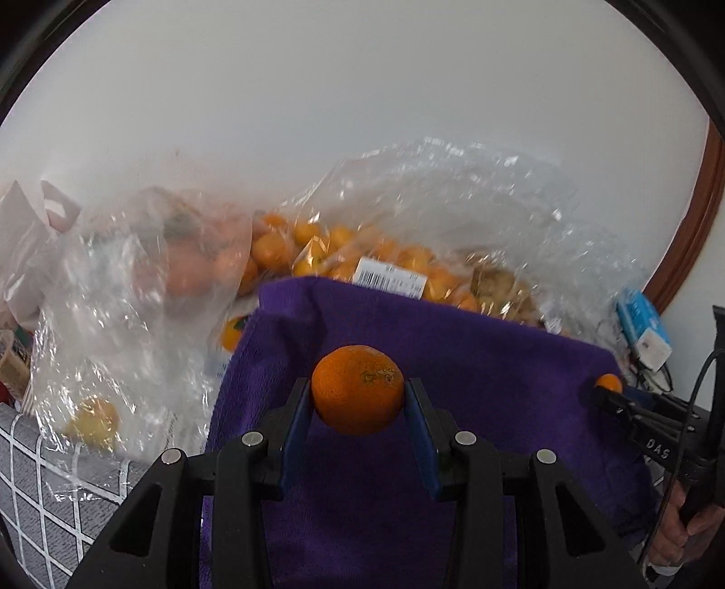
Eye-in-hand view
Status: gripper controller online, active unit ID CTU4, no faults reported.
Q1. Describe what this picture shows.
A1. A gripper holds an orange fruit over a purple cloth, with clear plastic bags of fruit behind it and a second gripper by a hand on the right.

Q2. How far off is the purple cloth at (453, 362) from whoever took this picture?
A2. Depth: 208 mm.

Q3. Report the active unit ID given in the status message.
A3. The active unit ID is CTU4.

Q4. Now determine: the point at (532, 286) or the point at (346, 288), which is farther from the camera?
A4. That would be the point at (532, 286).

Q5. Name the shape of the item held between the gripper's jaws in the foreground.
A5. Round, like a ball

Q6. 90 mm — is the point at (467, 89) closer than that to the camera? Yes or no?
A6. No.

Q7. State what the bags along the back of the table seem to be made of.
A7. They seem to be made of clear plastic.

